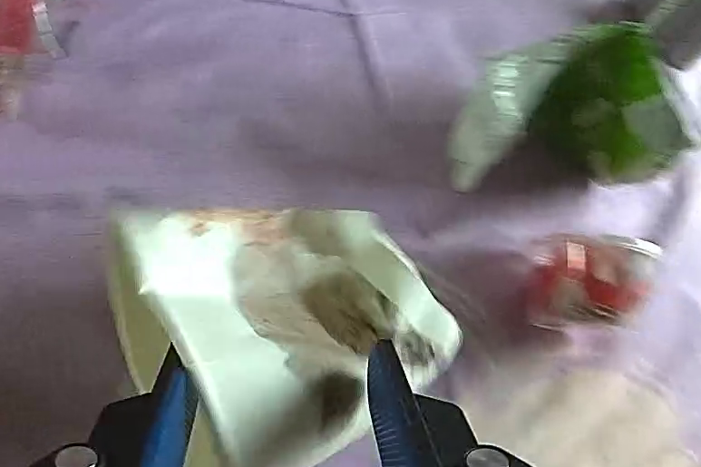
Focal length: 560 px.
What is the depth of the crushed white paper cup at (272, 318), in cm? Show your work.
Physical size: about 7.0 cm
Endpoints: (206, 209), (348, 443)
Size in the image = sqrt((348 - 206)^2 + (443 - 209)^2) = 274 px
Distance from the camera = focal length * physical size / size in the image = 560 * 7.0 / 274 = 14.3 cm
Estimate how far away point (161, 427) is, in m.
0.088
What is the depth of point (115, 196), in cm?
18.6
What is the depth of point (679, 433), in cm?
19.1
